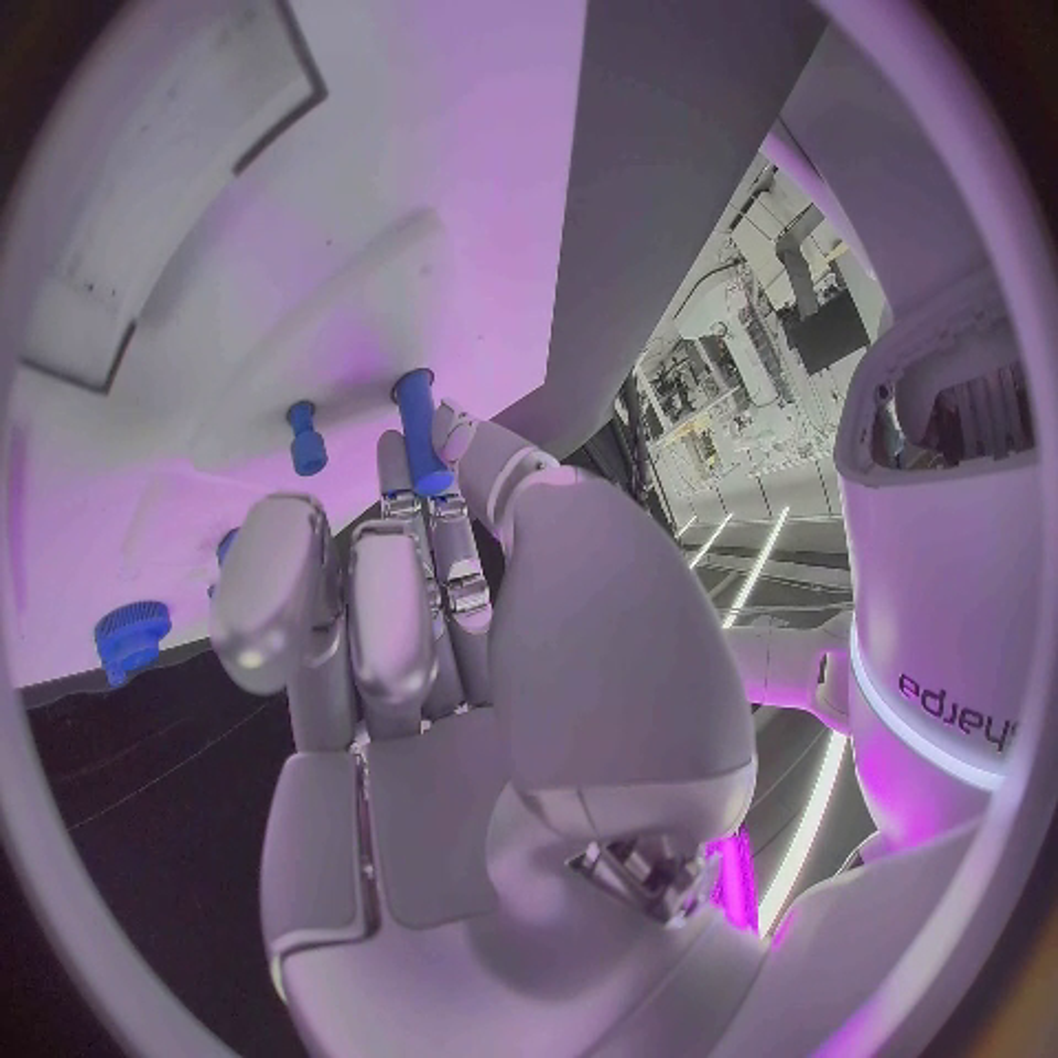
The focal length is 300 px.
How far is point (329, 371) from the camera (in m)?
0.09
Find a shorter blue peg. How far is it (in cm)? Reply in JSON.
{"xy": [305, 437], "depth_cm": 8.9}
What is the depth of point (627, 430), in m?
0.73
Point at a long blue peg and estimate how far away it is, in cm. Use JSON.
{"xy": [422, 433], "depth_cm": 12.1}
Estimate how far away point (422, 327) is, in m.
0.10
